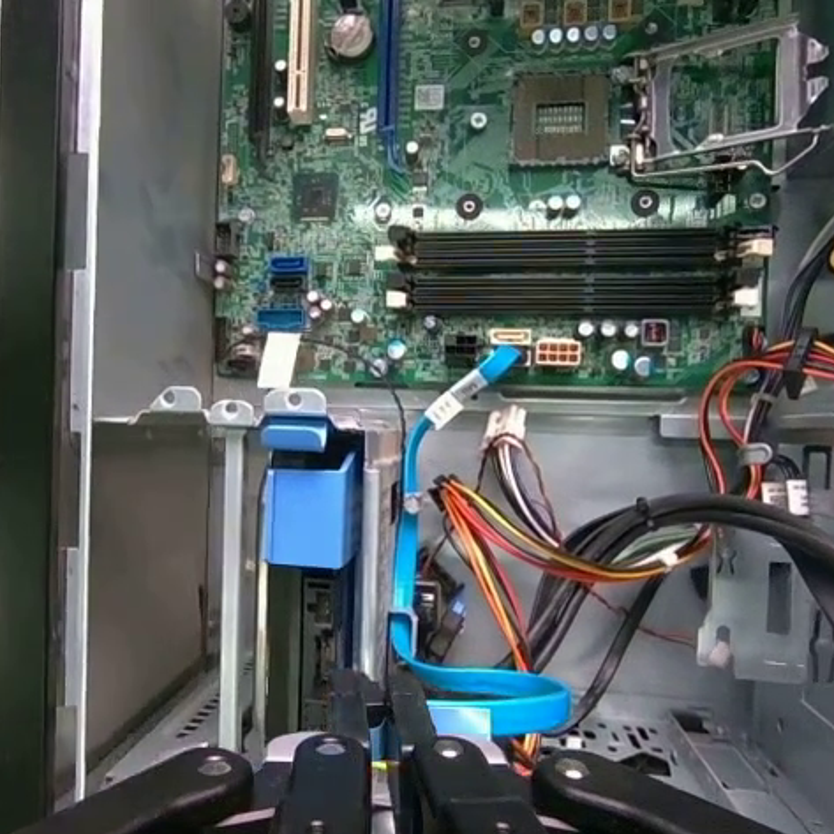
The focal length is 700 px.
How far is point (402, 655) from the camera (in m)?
0.245
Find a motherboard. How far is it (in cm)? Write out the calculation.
Position in the image: (448, 184)
Edge pixels: (219, 195), (771, 195)
Size in pixels = 771 - 219 = 552 px
Actual size ≈ 24.6 cm
Distance from the camera = focal length · actual size / size in pixels = 700 · 24.6 / 552 = 31.2 cm
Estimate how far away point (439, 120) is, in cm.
32.1
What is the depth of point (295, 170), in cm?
33.4
